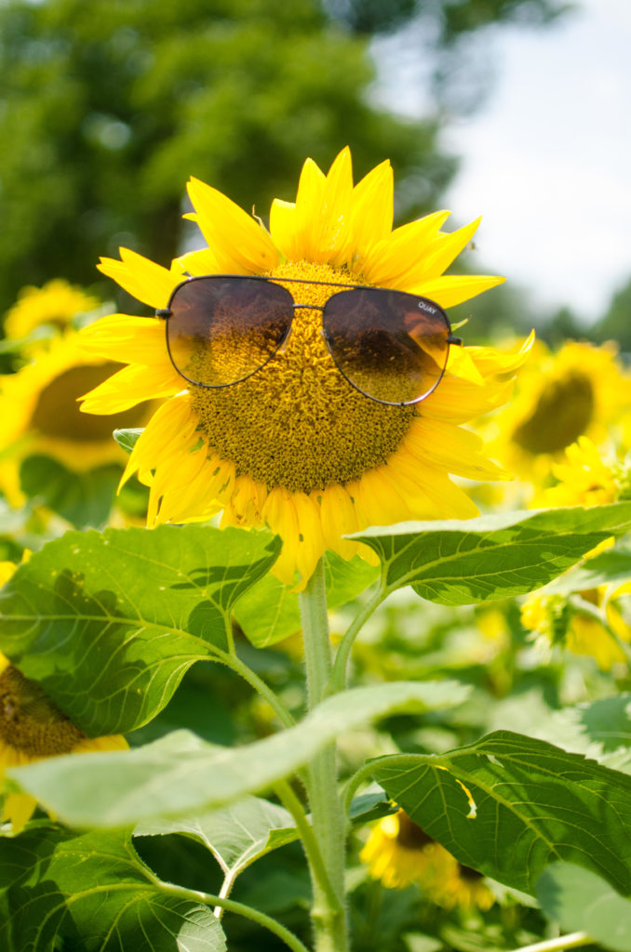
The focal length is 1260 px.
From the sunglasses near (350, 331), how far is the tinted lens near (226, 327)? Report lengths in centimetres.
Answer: Around 6.1 cm.
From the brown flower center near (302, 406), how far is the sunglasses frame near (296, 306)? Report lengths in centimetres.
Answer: Around 4.9 cm.
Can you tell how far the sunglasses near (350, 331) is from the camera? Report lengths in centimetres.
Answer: Around 61.3 cm.
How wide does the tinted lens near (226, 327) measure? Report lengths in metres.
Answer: Around 0.066 m.
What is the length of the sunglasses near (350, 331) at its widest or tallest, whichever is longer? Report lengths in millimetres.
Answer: Around 148 mm.
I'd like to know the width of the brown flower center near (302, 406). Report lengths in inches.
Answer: Around 4.4 in.
